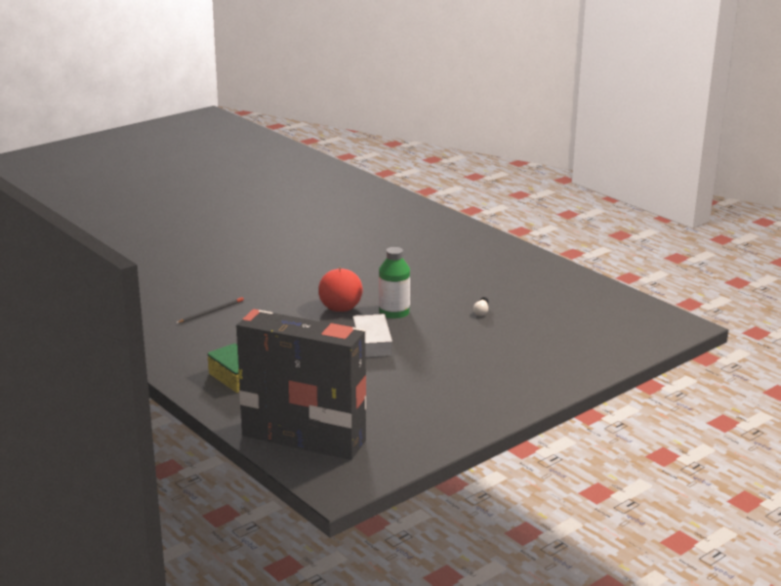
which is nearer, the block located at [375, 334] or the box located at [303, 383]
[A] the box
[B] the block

[A] the box

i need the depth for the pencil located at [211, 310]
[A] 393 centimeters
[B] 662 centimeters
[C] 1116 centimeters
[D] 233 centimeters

[D] 233 centimeters

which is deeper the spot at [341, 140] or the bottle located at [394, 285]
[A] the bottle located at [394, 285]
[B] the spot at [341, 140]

[B] the spot at [341, 140]

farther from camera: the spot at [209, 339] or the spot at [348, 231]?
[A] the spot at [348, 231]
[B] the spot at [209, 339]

[A] the spot at [348, 231]

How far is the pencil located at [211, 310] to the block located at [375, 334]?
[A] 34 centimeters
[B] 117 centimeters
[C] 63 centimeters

[A] 34 centimeters

